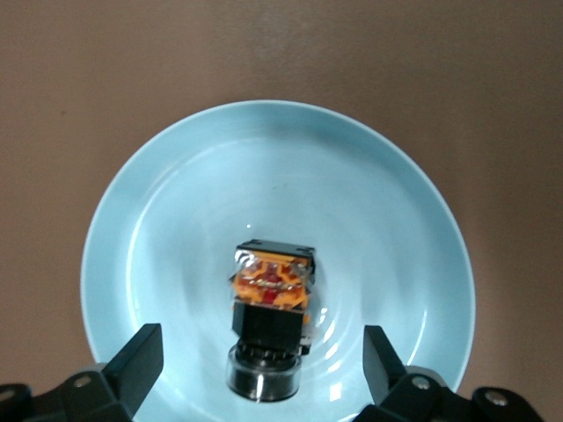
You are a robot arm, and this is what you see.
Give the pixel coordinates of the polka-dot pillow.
not visible
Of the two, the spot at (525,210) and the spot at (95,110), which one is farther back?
spot at (95,110)
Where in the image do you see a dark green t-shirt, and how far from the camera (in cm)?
not in frame
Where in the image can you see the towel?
not in the image
